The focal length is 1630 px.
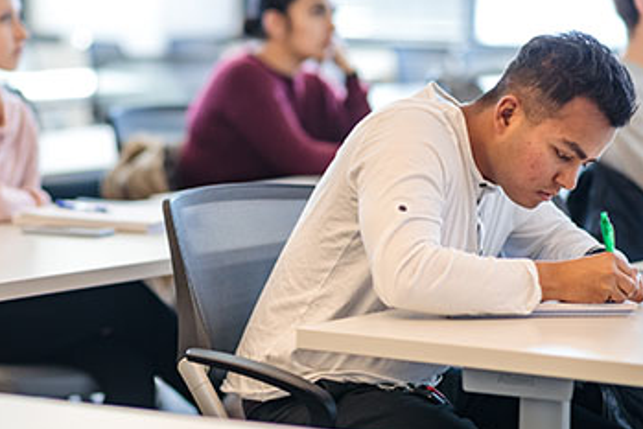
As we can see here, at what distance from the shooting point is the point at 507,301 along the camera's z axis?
92.3 inches

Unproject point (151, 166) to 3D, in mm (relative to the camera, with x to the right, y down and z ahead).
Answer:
(-447, -126, 4276)

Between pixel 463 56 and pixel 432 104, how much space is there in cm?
678

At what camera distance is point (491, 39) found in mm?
9392

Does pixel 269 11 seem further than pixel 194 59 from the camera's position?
No

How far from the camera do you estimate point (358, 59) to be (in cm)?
960

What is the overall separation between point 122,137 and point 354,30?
17.2ft

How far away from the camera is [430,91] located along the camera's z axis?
2568mm

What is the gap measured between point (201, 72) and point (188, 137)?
478cm

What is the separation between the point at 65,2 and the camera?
9.45m

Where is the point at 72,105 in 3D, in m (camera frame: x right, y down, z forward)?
(-1.28, -0.56, 8.32)

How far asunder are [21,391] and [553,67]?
4.22 feet

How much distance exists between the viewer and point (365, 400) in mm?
2441

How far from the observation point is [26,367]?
10.6 feet

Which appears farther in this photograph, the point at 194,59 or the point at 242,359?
the point at 194,59

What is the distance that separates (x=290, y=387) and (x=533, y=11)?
7.05 meters

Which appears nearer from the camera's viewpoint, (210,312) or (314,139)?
(210,312)

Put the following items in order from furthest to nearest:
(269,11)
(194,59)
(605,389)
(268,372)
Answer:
(194,59) → (269,11) → (605,389) → (268,372)

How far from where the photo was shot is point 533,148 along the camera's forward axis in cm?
246

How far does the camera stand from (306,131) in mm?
5064

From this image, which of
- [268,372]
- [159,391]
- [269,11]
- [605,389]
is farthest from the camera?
[269,11]

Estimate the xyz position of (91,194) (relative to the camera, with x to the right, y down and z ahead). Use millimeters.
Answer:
(-701, -61, 4928)

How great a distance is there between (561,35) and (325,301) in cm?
55
